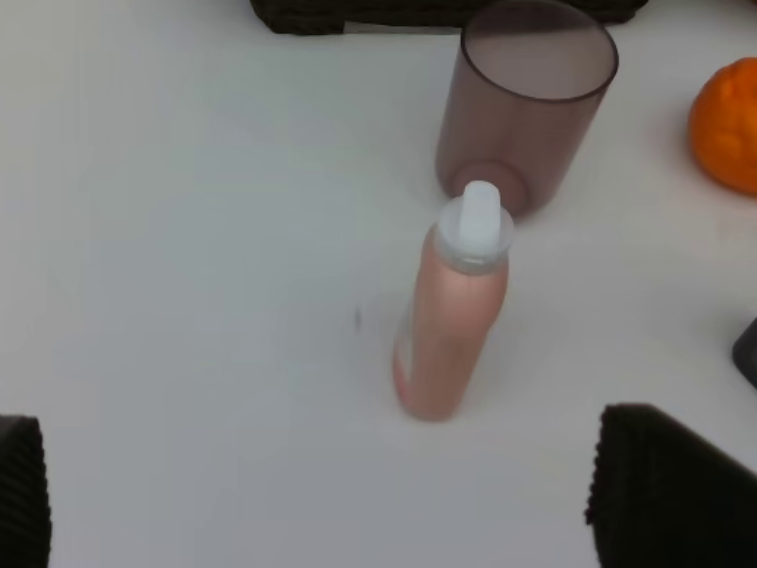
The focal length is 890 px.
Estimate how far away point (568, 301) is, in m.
0.440
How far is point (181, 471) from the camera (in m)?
0.379
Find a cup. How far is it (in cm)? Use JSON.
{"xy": [525, 97], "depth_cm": 38.1}
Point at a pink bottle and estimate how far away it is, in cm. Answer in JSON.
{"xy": [454, 311], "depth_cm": 33.4}
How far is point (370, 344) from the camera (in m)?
0.420
